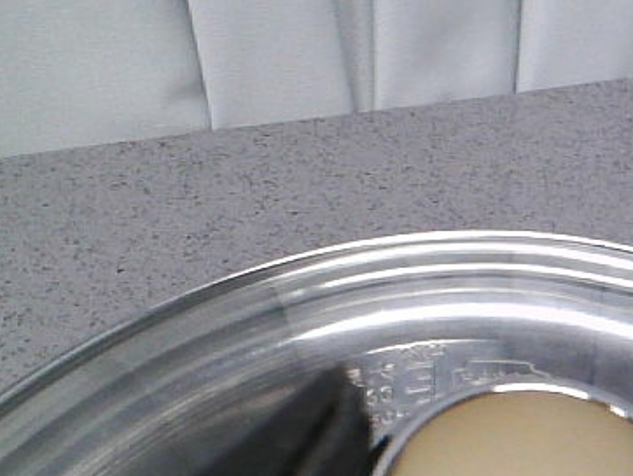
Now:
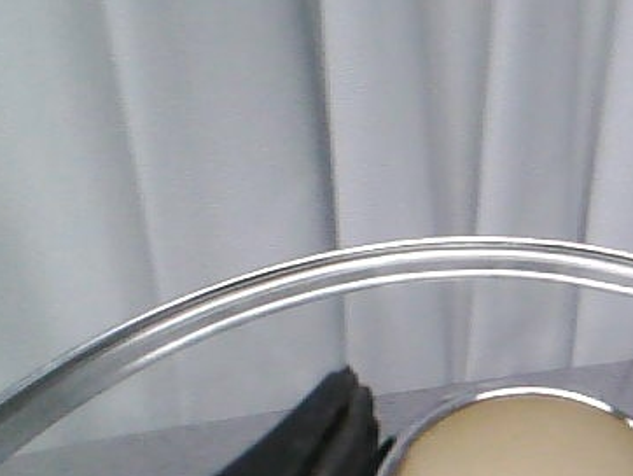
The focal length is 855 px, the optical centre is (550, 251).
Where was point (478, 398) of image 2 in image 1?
moved
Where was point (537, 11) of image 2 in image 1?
out of view
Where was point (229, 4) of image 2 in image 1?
out of view
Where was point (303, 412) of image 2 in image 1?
on the gripper
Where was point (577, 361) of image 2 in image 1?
[525, 89]
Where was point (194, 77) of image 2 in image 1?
out of view
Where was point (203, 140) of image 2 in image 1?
out of view
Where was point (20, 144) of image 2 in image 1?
out of view
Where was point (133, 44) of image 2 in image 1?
out of view
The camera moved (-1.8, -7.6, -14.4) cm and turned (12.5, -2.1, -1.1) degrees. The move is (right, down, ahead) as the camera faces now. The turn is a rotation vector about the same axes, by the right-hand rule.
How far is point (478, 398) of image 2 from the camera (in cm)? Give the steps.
In image 1: it moved, so can't triangulate
Depth: about 11.2 cm
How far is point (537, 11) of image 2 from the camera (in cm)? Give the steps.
In image 1: out of view, so can't triangulate
Depth: about 57.5 cm
